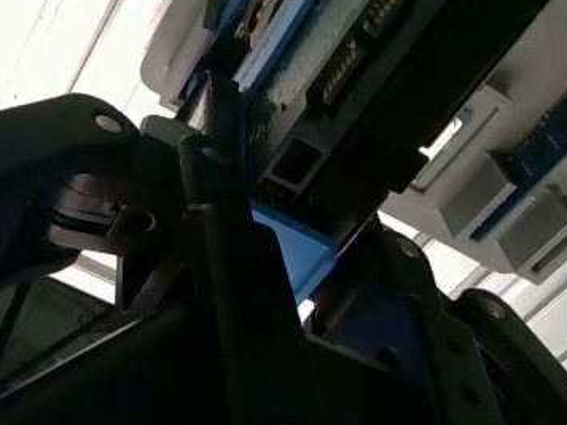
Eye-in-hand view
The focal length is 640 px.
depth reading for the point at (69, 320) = 138.9 centimeters
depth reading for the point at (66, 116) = 10.1 centimeters
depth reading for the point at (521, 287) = 34.1 centimeters
